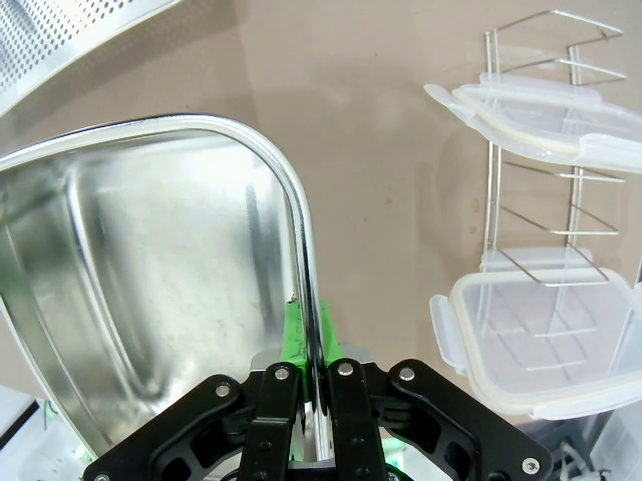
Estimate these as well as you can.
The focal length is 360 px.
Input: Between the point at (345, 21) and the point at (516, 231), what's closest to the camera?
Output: the point at (345, 21)
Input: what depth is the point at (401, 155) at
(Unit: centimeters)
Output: 29.5 cm
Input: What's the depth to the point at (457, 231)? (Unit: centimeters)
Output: 31.3 cm
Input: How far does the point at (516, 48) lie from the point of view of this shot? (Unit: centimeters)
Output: 25.2 cm
